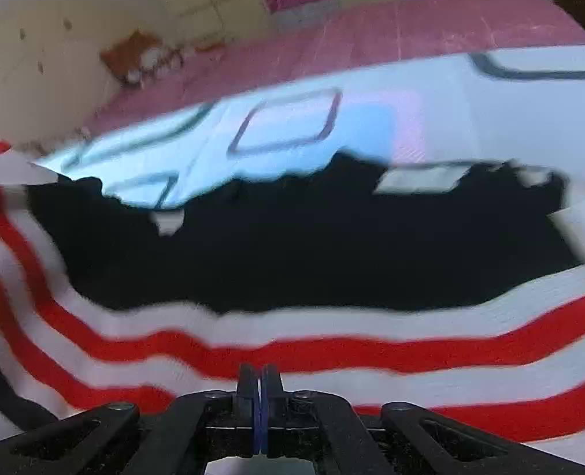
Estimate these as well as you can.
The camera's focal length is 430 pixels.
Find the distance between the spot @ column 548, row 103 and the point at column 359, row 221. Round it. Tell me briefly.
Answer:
I get 20 cm.
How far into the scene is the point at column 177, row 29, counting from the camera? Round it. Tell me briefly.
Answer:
I'd estimate 227 cm.
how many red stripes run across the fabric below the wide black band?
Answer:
Two
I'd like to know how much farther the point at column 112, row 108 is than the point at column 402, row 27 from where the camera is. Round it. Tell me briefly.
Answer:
33 cm more distance.
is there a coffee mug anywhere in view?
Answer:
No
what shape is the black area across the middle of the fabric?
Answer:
It's a long, wide horizontal band with a slightly wavy edge.
